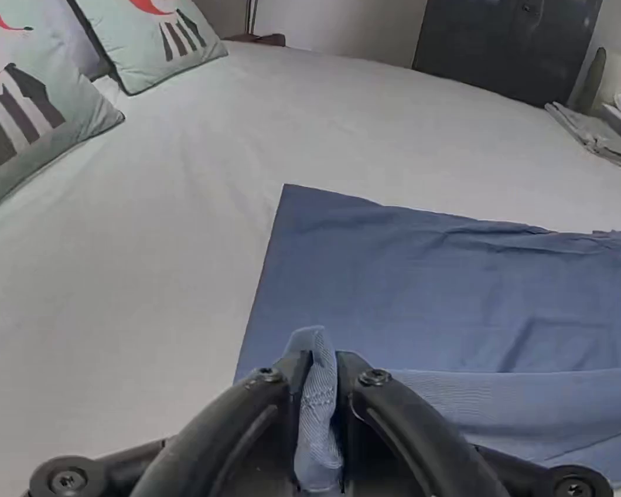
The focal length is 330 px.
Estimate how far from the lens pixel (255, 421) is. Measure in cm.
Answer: Looks like 7.3cm.
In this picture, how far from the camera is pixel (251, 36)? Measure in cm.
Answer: Approximately 153.3cm.
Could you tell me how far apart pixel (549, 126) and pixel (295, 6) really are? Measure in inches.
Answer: That's roughly 84.0in.
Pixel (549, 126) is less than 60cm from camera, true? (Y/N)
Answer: N
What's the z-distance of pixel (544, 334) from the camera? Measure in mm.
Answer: The depth is 274mm.
